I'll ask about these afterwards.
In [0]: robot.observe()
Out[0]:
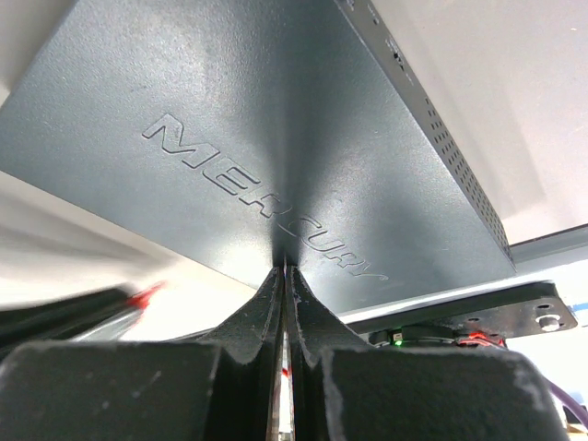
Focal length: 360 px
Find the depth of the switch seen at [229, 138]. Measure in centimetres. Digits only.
9.0
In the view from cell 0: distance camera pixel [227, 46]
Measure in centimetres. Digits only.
6.9
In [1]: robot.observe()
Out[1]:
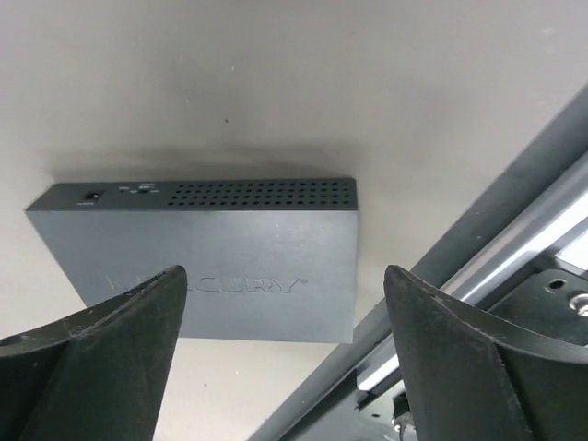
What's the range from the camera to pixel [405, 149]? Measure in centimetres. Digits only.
16.2
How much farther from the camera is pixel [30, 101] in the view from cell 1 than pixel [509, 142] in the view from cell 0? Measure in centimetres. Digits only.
4.7
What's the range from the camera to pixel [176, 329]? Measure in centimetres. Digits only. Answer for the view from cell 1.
13.5
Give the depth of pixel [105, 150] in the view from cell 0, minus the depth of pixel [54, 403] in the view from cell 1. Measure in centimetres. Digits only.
2.9
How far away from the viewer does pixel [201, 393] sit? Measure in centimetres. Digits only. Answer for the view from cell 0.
3.1
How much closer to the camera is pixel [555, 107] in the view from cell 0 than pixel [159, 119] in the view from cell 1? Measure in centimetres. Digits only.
5.9
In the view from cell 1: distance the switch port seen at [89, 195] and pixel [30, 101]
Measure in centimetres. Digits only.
4.8
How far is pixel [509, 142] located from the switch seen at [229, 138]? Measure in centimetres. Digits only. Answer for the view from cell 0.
9.0
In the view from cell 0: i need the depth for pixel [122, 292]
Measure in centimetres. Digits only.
19.4
